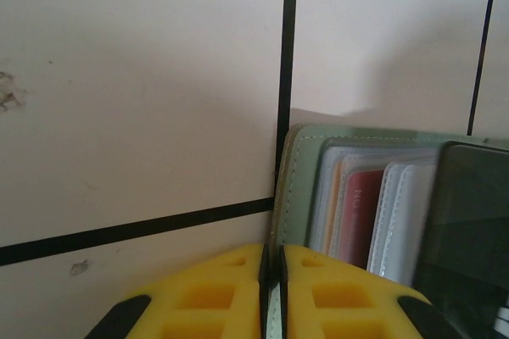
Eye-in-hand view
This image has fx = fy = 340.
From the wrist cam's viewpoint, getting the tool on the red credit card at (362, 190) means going up.
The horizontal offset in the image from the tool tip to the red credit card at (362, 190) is 26 millimetres right.
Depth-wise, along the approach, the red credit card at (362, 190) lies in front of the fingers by 14 millimetres.
